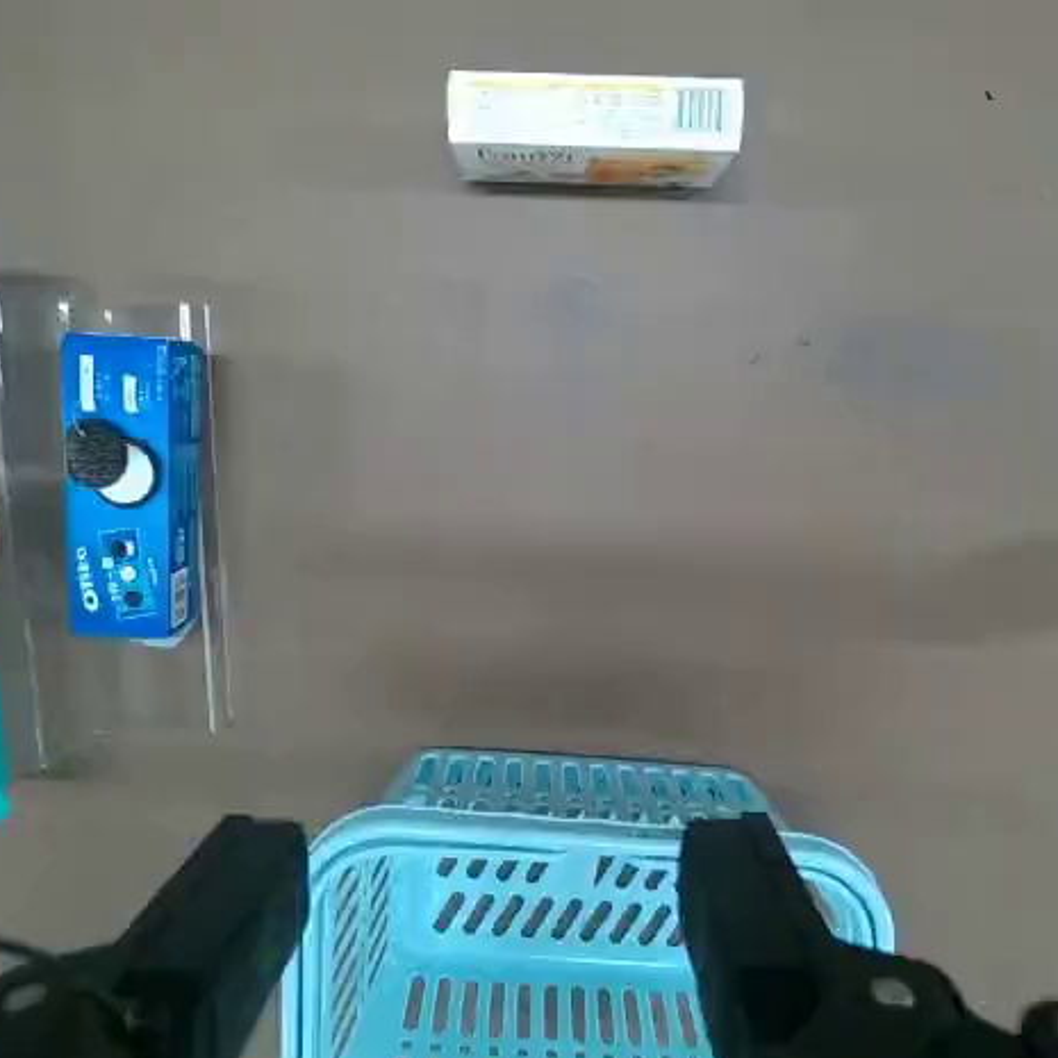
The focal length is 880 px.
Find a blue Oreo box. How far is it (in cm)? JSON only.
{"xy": [130, 387], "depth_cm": 49.4}
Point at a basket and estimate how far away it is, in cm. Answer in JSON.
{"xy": [490, 949], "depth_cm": 65.5}
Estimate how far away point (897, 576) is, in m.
0.608
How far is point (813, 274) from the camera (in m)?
0.570
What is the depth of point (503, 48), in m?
0.543
